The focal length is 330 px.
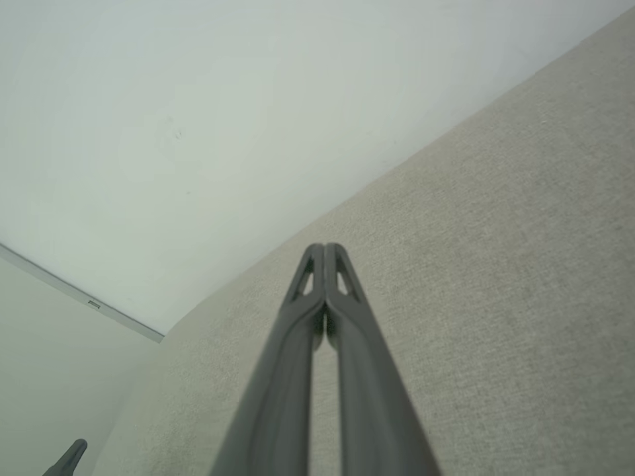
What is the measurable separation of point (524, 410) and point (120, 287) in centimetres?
106.2

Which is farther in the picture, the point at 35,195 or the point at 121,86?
the point at 35,195

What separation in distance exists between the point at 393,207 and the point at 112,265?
0.861 m

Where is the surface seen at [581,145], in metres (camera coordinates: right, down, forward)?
(0.197, -0.069, 0.233)

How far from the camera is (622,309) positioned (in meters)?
0.156

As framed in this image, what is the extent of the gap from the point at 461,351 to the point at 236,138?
557 millimetres

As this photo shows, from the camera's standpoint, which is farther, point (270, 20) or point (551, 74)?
point (270, 20)

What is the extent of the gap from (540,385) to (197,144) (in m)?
0.652

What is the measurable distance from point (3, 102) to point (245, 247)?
559mm

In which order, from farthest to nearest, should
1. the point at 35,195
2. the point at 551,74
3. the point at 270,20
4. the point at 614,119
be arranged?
1. the point at 35,195
2. the point at 270,20
3. the point at 551,74
4. the point at 614,119

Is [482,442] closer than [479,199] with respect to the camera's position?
Yes

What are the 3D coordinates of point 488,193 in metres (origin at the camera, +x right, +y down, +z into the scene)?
(0.145, -0.038, 0.271)

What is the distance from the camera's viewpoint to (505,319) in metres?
0.195

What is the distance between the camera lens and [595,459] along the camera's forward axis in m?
0.134

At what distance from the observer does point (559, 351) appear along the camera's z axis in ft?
0.544

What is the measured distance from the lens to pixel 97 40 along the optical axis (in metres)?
0.540

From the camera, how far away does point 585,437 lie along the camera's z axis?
0.460 ft

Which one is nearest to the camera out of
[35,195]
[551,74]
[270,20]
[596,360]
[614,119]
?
[596,360]

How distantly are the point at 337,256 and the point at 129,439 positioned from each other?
611 mm

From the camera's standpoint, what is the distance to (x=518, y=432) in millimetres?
159

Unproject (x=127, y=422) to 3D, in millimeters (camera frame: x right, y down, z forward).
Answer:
(-342, 334, 575)

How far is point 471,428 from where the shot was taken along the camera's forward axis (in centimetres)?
17.5

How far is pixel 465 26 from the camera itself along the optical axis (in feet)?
1.542
